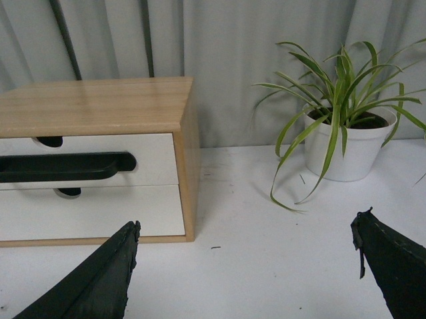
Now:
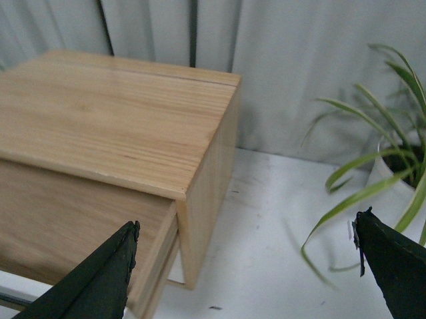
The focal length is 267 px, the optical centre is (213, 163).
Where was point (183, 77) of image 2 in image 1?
[149, 82]
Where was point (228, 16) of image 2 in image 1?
[173, 36]
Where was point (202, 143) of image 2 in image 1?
[179, 104]
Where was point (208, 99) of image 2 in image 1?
[173, 88]
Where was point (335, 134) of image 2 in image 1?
[272, 115]
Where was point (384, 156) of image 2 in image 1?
[308, 114]
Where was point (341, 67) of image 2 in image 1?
[262, 61]
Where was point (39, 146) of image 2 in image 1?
[57, 122]
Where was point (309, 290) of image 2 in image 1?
[284, 220]
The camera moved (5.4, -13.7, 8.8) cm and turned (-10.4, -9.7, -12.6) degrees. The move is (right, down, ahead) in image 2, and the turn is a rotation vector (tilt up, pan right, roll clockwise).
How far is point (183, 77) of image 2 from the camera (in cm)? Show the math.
Match in image 1: (149, 82)
Lens distortion: small
With the camera's turn undone = (149, 82) rotated by (10.4, 9.7, 12.6) degrees = (218, 20)
Parallax in y = 20 - 77 = -57 px
Pixels from centre = 20 - 163 = -143 px
Depth = (focal length · move down - pixels from centre · move ahead) / parallax = (267 · (-13.7) - (-143) · 8.8) / (-57) = (-3657.9 - (-1258.4)) / (-57) = -2399.5 / (-57) = 42.1 cm
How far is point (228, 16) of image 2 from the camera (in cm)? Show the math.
Match in image 1: (173, 36)
Lens distortion: small
With the camera's turn undone = (173, 36) rotated by (10.4, 9.7, 12.6) degrees = (254, -31)
Parallax in y = -31 - 16 = -47 px
Pixels from centre = -31 - 163 = -194 px
Depth = (focal length · move down - pixels from centre · move ahead) / parallax = (267 · (-13.7) - (-194) · 8.8) / (-47) = (-3657.9 - (-1707.2)) / (-47) = -1950.7 / (-47) = 41.5 cm
